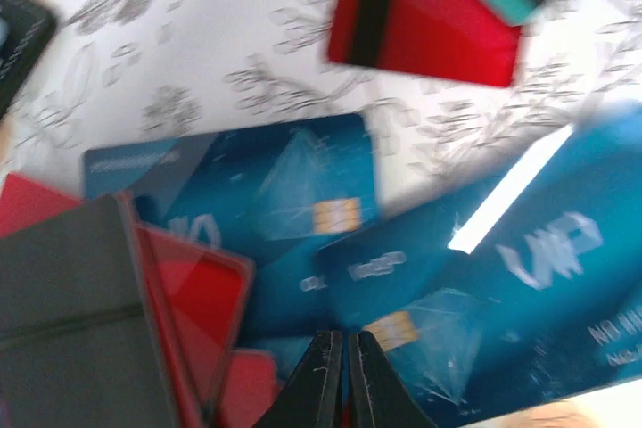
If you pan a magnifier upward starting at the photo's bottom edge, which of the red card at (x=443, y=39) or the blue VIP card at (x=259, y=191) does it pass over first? the blue VIP card
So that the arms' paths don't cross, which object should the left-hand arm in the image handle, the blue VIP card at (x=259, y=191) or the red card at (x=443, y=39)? the blue VIP card
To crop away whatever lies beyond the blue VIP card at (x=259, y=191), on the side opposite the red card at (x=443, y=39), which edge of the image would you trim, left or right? left
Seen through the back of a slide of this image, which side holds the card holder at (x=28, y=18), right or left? right
